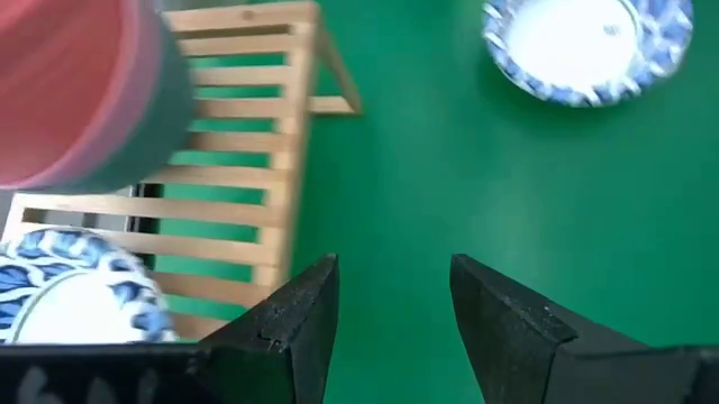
How far is the pink bowl at column 120, row 108 in front of your fingers, counting only the direction they point?
(a) 10 cm
(b) 5 cm
(c) 7 cm
(d) 15 cm
=> (a)
Quick check: fingertips to the red bowl at column 63, row 33, along the approach axis, how far?
(a) 5 cm
(b) 9 cm
=> (b)
Where's the red bowl at column 63, row 33 relative to the claw, left or right?
(a) right
(b) left
=> (b)
Shift needed to aim at the pink bowl at column 120, row 108, excluding any forward motion?
(a) 14 cm right / 4 cm up
(b) 14 cm left / 4 cm up
(c) 14 cm right / 4 cm down
(d) 14 cm left / 4 cm down
=> (b)
